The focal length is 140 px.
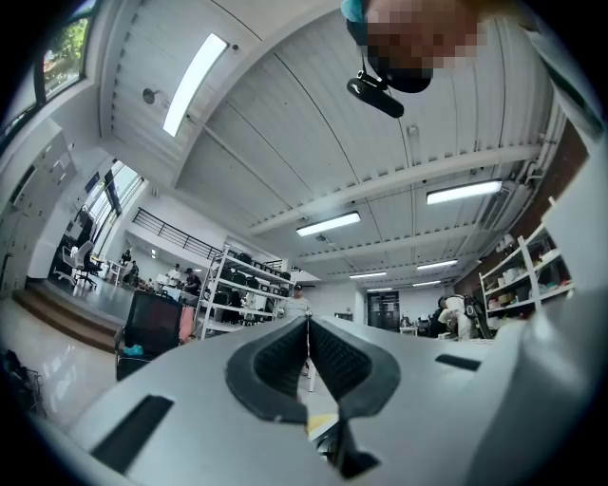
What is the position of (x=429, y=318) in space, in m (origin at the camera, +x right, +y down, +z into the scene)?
(5.333, 3.196, 4.615)

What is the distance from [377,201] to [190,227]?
817.8cm

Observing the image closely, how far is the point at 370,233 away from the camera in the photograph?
3.076 m

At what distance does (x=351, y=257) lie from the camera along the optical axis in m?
4.326

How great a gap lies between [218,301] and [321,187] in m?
2.604

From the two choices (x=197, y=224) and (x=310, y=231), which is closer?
(x=310, y=231)

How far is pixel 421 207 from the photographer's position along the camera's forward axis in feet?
7.029

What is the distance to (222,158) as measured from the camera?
1767 millimetres

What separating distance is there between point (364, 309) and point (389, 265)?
9.748 feet

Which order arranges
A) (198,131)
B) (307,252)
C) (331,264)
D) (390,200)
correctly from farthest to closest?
1. (331,264)
2. (307,252)
3. (390,200)
4. (198,131)

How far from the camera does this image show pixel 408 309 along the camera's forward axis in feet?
17.854

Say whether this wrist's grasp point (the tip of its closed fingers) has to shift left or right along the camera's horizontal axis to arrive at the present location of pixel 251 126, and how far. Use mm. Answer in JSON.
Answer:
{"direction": "left", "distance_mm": 660}

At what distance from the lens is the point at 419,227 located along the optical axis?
2.637m

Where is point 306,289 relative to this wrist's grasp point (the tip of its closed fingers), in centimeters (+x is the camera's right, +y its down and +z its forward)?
(0.5, 220.5, 679.7)

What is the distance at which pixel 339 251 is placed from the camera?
390.5cm

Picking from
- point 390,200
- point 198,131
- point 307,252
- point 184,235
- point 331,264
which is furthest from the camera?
point 184,235

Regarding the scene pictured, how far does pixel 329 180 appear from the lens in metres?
2.003

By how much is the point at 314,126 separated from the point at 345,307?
6.171m

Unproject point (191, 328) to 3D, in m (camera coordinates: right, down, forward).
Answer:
(-1.624, 1.199, 1.530)

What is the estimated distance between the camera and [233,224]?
3.083 metres

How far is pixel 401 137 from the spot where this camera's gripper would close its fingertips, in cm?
205.4

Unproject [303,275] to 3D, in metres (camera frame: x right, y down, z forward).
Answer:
(-0.113, 1.368, 6.169)

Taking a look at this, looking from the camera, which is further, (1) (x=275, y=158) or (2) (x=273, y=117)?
(1) (x=275, y=158)

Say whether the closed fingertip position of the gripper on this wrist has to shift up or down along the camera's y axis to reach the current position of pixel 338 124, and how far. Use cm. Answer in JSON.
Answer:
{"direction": "up", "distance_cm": 137.7}

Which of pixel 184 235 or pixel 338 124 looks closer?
pixel 338 124

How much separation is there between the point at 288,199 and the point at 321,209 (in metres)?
0.625

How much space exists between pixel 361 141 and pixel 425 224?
2306mm
